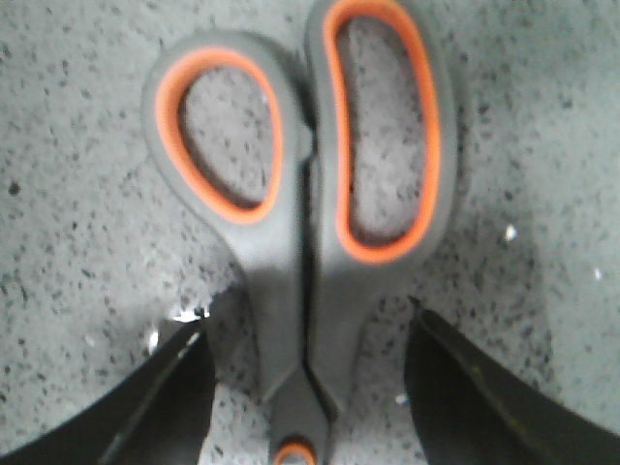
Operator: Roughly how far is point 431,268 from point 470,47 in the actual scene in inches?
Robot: I get 2.2 inches.
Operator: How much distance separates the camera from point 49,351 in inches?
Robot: Point 49,351 sits about 5.2 inches away.
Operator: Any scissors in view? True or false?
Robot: True.
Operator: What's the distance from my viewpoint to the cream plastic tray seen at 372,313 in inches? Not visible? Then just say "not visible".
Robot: not visible
